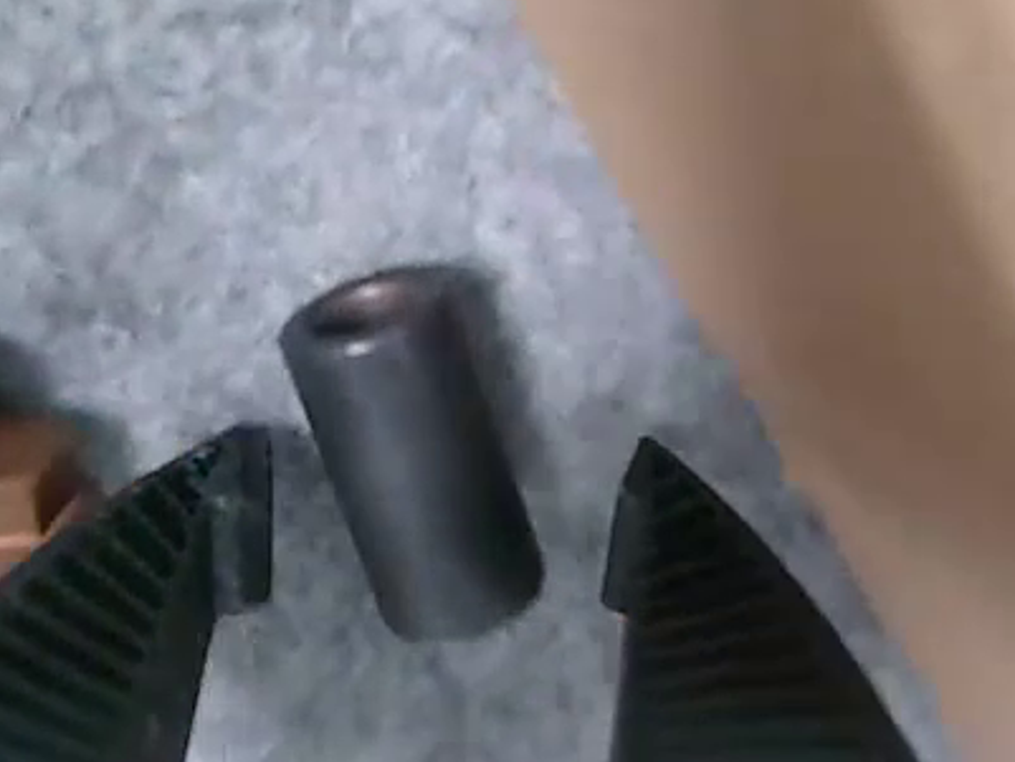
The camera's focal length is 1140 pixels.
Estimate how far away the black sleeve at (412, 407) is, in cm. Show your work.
Real size ~ 3.8 cm
Endpoints: (372, 273), (480, 635)
Size in the image = sqrt((480 - 372)**2 + (635 - 273)**2) = 378 px
Distance from the camera = focal length * real size / size in the image = 1140 * 3.8 / 378 = 11.5 cm
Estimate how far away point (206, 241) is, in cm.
11.6
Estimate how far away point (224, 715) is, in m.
0.132
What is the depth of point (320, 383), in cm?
10.9
